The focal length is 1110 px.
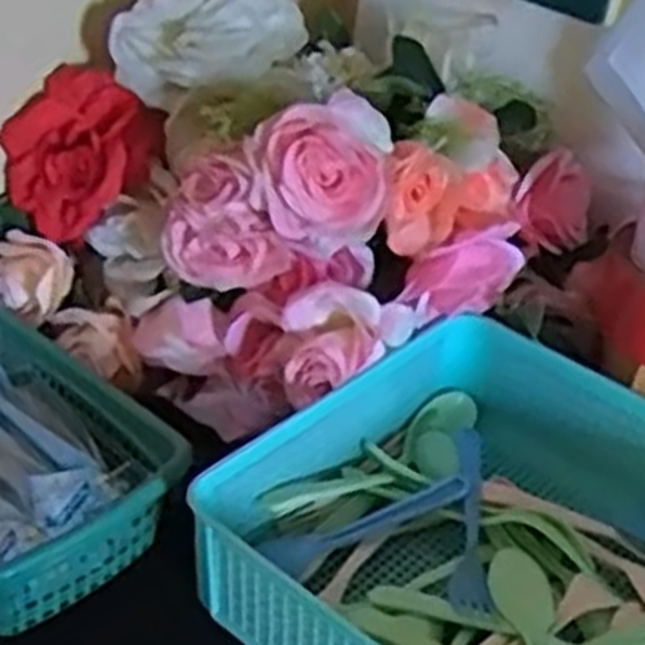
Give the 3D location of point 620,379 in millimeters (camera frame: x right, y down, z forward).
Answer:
(181, 35, 671)

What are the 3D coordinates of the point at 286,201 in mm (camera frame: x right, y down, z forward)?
(-20, -68, 625)

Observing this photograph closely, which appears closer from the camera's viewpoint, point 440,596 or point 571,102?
point 440,596

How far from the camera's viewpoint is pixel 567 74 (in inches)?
30.75

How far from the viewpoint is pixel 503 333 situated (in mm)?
705

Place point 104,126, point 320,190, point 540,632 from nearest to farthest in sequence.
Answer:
point 540,632, point 320,190, point 104,126

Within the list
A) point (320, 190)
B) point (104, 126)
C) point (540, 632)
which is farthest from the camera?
point (104, 126)

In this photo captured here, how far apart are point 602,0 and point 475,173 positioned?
14.2cm

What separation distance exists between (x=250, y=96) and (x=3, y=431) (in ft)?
0.827

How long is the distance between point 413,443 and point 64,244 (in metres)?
0.267

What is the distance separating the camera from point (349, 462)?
0.669 metres

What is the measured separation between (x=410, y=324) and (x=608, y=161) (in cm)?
20.0

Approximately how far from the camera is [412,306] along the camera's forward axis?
66.8 centimetres

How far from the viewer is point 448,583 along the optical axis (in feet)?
1.969

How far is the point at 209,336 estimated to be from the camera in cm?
69.8

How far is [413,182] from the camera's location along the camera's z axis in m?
0.643

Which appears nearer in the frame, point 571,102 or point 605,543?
point 605,543

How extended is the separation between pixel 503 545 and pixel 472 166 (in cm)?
22.2

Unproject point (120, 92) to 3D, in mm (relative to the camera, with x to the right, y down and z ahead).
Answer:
(-128, -146, 700)

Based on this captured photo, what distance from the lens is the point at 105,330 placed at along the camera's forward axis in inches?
28.54

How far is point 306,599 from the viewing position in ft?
1.729

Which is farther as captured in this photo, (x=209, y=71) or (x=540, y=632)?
(x=209, y=71)

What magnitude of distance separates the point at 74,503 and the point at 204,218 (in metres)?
0.177
